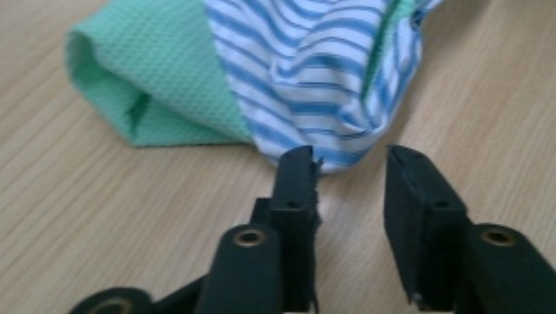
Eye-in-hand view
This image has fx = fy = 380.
What is the range offset of the spot at (55, 90) behind the spot at (372, 267) in centimeters? Answer in JSON.
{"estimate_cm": 4.9}
If you measured straight from the spot at (55, 90) to the spot at (32, 151) with a ruler, what would you get in centimeters? Answer in JSON.
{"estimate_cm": 3.0}
What is the direct line distance between the spot at (179, 262) and the spot at (456, 120) in centimeters? Answer in JSON.
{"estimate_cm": 11.6}
how far apart the spot at (13, 262) and the spot at (9, 16)
Measure in centimeters. Answer in JSON.
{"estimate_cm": 12.7}
What distance is the spot at (13, 262) from the camera at in centimeters? Answer in JSON.
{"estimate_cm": 14.0}
What's farther from the viewpoint: the spot at (179, 262) or the spot at (9, 16)? Answer in JSON.
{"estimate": "spot at (9, 16)"}
The spot at (456, 120) closer than 6 centimeters to the lens? Answer in JSON.
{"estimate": false}
Distance of the spot at (32, 151) from the lens in centimeters? Answer in JSON.
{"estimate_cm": 16.0}
